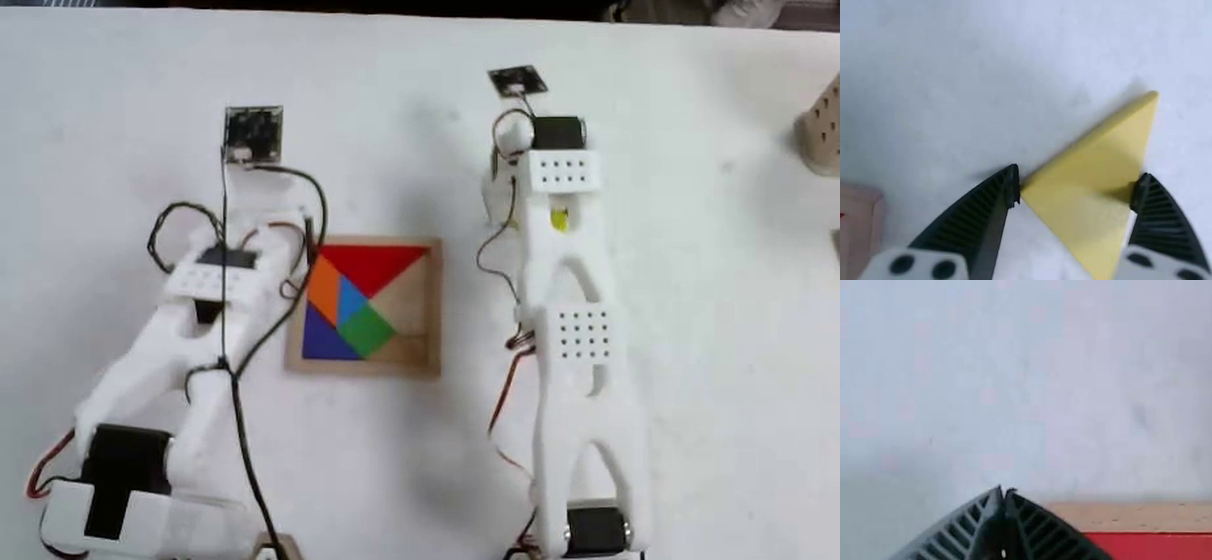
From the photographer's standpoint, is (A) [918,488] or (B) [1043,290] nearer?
(A) [918,488]

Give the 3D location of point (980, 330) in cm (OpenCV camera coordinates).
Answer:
(-1.7, -3.4, 17.7)

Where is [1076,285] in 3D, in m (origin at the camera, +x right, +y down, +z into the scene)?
(0.020, -0.053, 0.186)

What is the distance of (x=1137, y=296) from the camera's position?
0.611 feet

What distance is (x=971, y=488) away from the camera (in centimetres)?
16.0

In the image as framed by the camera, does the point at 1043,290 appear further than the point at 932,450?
Yes

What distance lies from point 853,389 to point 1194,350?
13.0 centimetres

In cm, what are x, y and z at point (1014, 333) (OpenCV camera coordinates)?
(-0.5, -3.3, 17.8)

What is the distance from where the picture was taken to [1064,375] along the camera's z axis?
0.175 metres

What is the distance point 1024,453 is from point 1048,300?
2.46 inches

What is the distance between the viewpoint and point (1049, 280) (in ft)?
0.608

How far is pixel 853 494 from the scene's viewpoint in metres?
0.157

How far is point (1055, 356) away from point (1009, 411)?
0.028 meters

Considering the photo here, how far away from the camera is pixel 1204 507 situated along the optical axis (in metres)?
0.159

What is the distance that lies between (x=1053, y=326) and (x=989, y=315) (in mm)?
25

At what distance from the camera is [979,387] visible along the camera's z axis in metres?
0.171

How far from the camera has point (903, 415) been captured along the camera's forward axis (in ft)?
0.544

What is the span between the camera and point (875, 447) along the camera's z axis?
162 millimetres

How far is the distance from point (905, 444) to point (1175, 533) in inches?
3.87

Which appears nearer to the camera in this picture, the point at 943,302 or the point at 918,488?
the point at 918,488

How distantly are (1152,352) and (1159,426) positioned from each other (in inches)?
1.17
